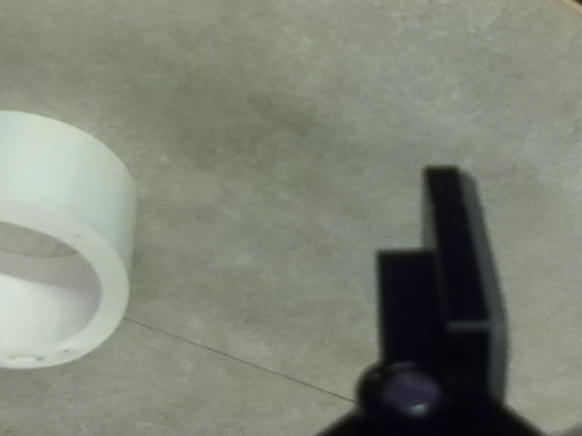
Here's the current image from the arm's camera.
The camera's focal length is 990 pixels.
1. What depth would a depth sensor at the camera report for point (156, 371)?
14.0 inches
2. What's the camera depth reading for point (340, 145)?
11.8 inches
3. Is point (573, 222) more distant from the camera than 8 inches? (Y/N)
Y
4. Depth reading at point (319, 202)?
12.3 inches
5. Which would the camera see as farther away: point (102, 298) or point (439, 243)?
Point (102, 298)
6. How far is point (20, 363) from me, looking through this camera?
11.7 inches
